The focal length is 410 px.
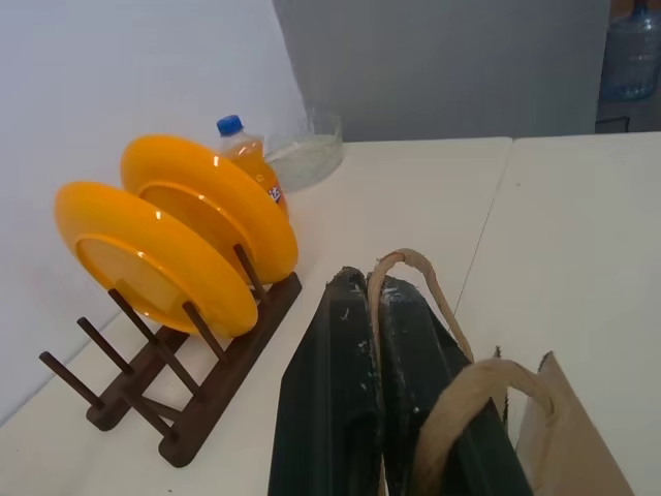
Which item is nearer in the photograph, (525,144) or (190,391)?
(190,391)

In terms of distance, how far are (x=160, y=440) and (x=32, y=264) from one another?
244mm

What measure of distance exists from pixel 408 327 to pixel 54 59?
0.514m

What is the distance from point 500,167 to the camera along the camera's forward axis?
510 mm

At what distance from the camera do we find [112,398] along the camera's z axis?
37.2 cm

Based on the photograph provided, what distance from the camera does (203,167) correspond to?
32.1cm

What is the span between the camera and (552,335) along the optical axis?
31.1 cm

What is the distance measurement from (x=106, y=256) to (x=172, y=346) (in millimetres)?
136

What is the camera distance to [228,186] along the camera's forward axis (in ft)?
1.074

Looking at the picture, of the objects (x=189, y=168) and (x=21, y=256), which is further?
(x=21, y=256)

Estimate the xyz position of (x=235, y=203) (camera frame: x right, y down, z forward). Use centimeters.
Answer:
(-7.7, -3.9, 33.5)

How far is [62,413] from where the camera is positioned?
1.309 feet

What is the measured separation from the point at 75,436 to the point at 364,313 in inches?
16.49

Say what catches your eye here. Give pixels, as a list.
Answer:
- cord handle (415, 256)

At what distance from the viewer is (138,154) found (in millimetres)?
329

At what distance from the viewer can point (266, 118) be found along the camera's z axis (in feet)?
2.311

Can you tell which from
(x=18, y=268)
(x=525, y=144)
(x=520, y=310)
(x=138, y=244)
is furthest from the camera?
(x=525, y=144)

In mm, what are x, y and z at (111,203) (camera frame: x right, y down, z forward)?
(-148, -32, 274)
